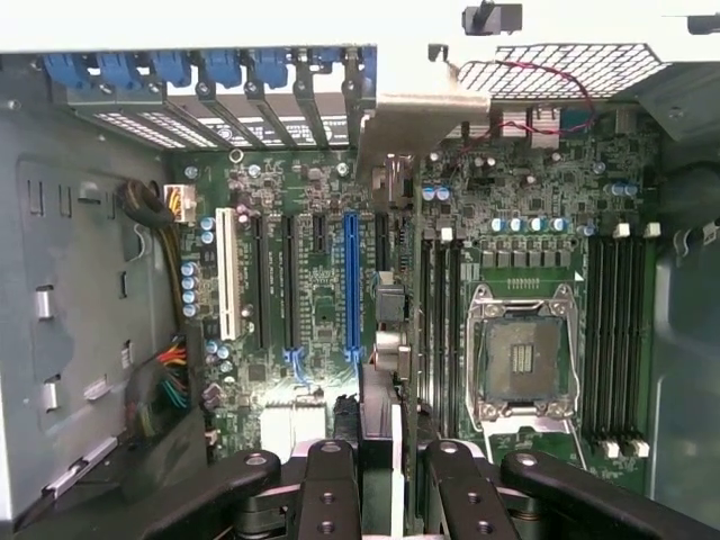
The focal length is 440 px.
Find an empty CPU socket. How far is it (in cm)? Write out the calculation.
Position in the image: (524, 360)
Edges: (522, 298), (522, 412)
Size in pixels = 412 - 298 = 114 px
True size ≈ 7.8 cm
Depth = focal length · true size / size in pixels = 440 · 7.8 / 114 = 30.1 cm
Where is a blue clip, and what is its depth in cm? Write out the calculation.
Position in the image: (225, 68)
Edges: (205, 70), (240, 67)
Size in pixels = √((240 - 205)² + (70 - 67)²) = 35 px
True size ≈ 1.4 cm
Depth = focal length · true size / size in pixels = 440 · 1.4 / 35 = 17.6 cm
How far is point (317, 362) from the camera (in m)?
0.302
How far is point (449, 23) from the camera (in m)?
0.141
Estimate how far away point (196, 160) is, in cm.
29.1
